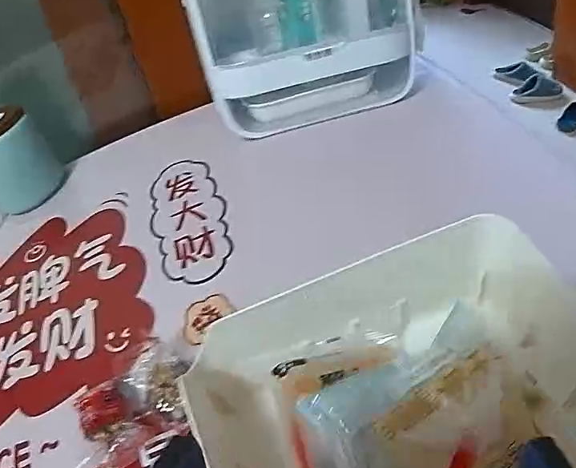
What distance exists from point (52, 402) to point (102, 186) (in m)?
0.319

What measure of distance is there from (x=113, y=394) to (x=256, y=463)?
5.20 inches

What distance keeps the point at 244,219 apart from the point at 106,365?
0.203m

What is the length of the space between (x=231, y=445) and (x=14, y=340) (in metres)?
0.313

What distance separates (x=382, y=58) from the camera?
21.94 inches

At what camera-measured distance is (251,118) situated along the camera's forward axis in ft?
1.983

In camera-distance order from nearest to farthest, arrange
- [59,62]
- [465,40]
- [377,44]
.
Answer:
[377,44] → [59,62] → [465,40]

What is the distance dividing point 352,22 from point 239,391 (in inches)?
16.58

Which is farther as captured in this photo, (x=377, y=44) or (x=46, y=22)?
(x=46, y=22)

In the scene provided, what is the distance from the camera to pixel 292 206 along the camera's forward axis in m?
0.513

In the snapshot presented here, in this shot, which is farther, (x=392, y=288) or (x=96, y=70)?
(x=96, y=70)

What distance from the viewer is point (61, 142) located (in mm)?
737

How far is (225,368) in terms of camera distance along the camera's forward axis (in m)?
0.328

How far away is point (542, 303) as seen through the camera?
0.983ft

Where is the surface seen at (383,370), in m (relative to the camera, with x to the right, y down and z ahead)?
(0.056, 0.080, 0.278)

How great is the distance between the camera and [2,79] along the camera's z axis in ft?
2.102

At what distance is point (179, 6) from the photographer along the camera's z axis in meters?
0.643

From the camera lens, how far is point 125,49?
676 mm

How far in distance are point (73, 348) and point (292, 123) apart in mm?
367

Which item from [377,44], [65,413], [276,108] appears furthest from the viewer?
[276,108]

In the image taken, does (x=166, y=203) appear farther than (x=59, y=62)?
No

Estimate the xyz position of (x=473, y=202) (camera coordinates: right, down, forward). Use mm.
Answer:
(181, -35, 463)

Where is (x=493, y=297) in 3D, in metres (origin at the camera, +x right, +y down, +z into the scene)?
(0.162, 0.048, 0.362)
